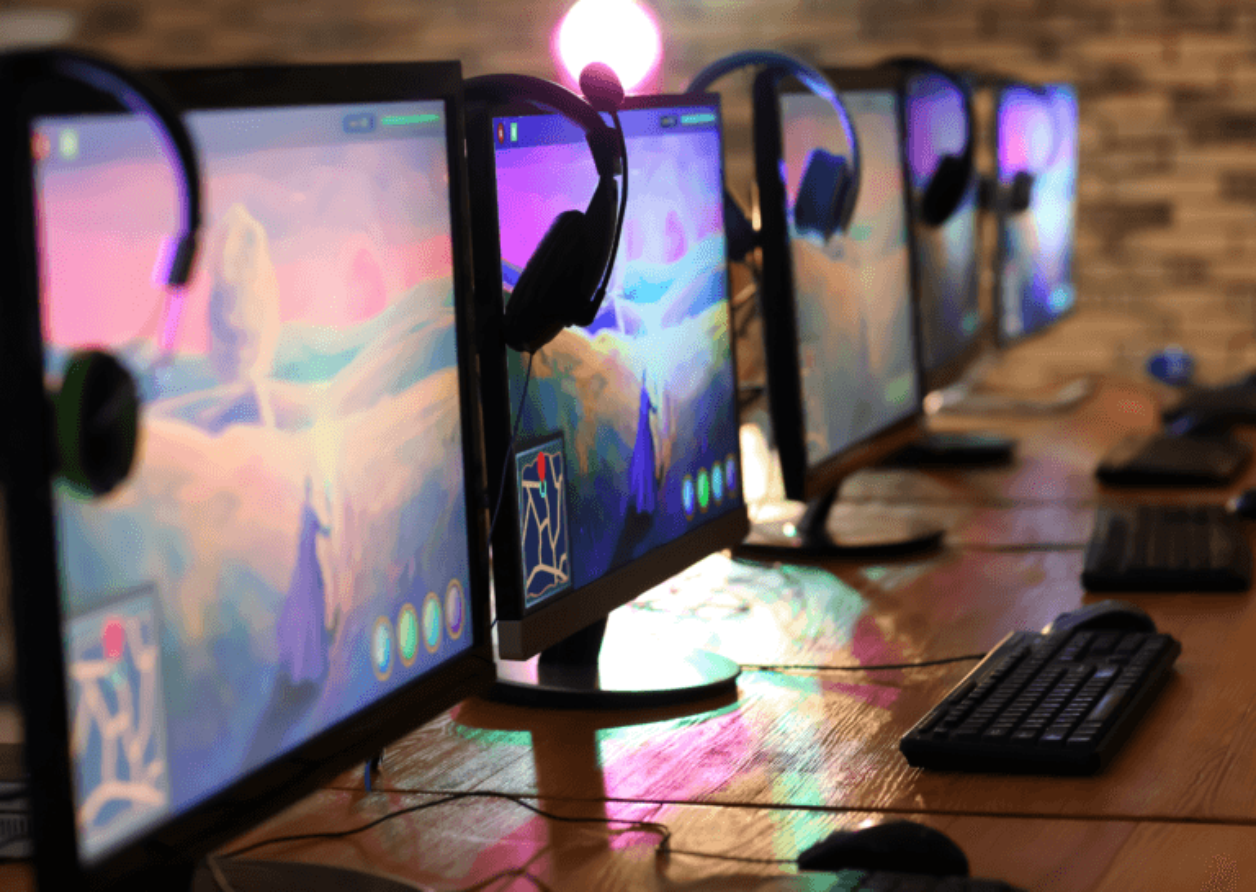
Tell me the distance from the viewpoint to the black keyboard near <1045, 702>. A rough figure will do. Don't use digits. Answer: five feet
